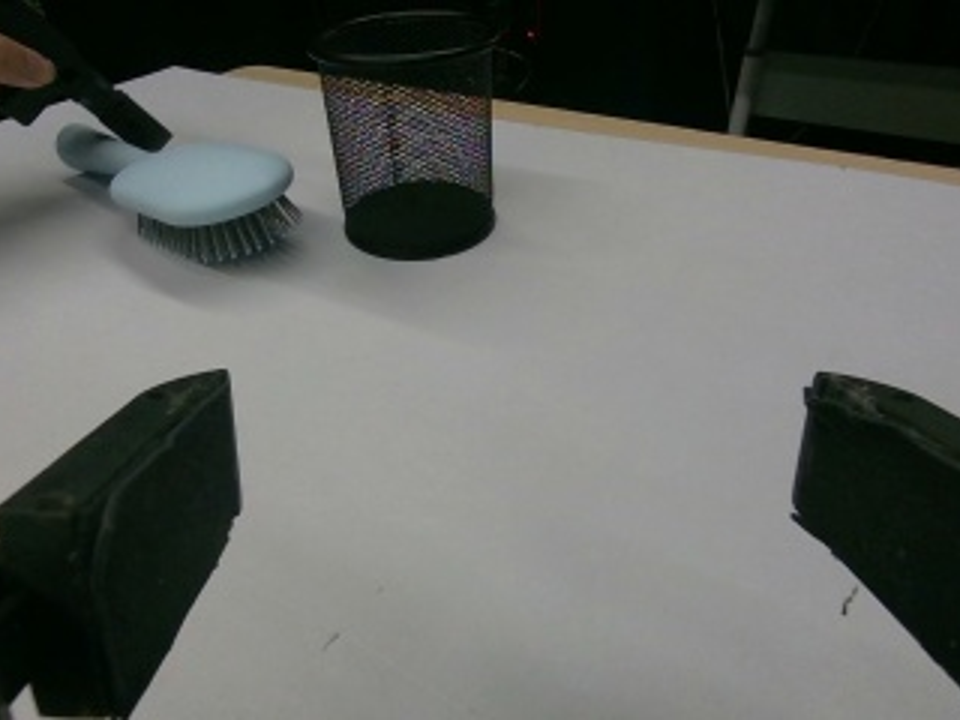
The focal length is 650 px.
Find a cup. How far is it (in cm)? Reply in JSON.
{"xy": [403, 61], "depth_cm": 26.8}
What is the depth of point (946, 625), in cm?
7.2
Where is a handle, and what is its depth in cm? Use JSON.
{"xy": [94, 154], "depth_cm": 41.1}
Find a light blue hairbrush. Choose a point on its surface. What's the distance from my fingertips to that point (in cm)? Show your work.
Where the fingertips would meet: pixel (509, 397), depth ≈ 11.2 cm
Light blue hairbrush: pixel (199, 187), depth ≈ 30.9 cm
Forward = object depth - fingertip depth = 30.9 - 11.2 = 19.7 cm
Right of the fingertips ≈ -13.1 cm
Down from the fingertips ≈ -8.8 cm
Distance = √(forward² + right² + down²) = √(19.7² + (-13.1)² + (-8.8)²) = 25.2 cm
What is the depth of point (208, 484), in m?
0.080
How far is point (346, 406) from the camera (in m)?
0.250
